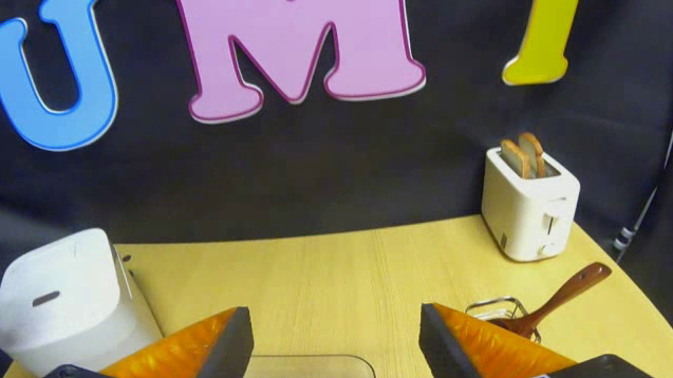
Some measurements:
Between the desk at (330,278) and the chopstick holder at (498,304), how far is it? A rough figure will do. 12 inches
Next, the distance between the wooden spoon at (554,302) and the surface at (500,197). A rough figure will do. 13 inches
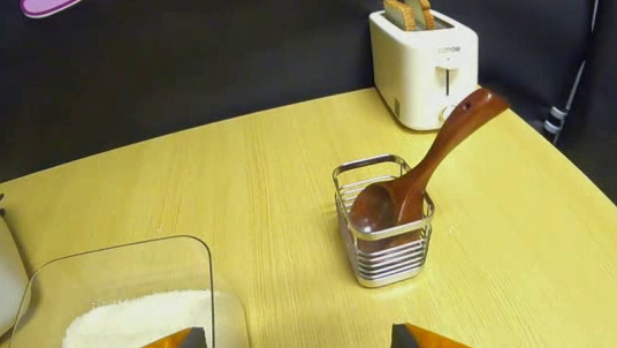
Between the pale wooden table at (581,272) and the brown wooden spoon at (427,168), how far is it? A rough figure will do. 10 inches
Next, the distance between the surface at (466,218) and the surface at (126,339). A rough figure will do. 17 inches
